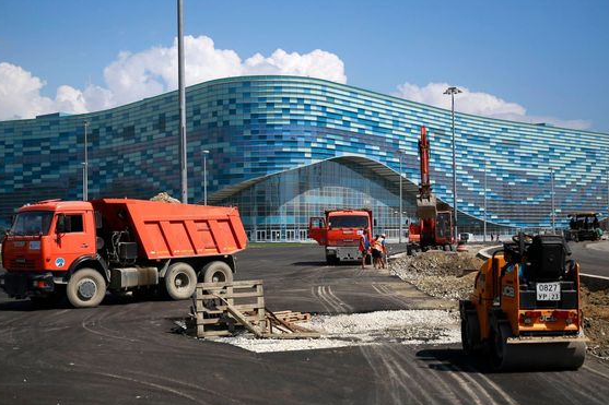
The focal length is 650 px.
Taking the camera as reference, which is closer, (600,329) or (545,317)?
(545,317)

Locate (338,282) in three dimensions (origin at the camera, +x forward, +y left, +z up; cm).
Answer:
(2421, -127, -300)

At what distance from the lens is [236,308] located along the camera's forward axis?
43.0 ft

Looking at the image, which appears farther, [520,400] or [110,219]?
[110,219]

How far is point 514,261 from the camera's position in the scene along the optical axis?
8839 millimetres

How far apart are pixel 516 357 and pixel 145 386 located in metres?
4.88

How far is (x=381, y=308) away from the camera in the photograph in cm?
1610

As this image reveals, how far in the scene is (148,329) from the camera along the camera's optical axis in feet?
44.3

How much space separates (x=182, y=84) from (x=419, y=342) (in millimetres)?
12074

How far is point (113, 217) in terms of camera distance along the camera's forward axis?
18660 mm

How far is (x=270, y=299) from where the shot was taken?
61.2ft

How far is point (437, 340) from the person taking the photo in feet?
37.7

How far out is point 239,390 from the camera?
805 cm

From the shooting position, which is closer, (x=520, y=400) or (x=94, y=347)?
(x=520, y=400)

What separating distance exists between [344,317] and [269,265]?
21.3 m

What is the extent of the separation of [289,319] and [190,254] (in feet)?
21.8

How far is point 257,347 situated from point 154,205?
8.95 m

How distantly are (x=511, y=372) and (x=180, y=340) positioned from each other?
608 centimetres

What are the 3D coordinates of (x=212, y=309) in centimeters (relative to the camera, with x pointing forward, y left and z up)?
(1302, 185, -216)

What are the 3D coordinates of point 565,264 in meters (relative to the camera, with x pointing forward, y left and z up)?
(8.57, -3.47, -0.83)

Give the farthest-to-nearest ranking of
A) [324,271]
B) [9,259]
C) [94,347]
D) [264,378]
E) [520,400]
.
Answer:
[324,271]
[9,259]
[94,347]
[264,378]
[520,400]

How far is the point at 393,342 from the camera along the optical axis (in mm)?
11365

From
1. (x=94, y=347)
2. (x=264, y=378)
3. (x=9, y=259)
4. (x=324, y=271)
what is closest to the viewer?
(x=264, y=378)
